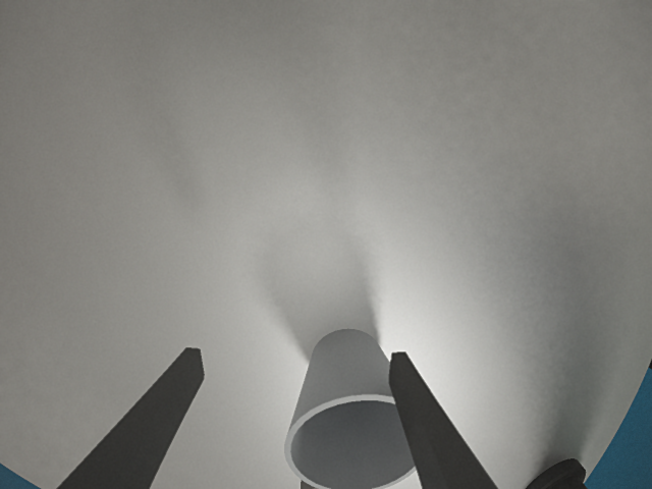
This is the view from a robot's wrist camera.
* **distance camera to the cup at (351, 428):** 18 cm.
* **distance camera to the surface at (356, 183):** 20 cm.
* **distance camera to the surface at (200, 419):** 23 cm.
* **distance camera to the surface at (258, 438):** 23 cm.
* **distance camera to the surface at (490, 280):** 21 cm.
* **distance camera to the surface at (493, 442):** 24 cm.
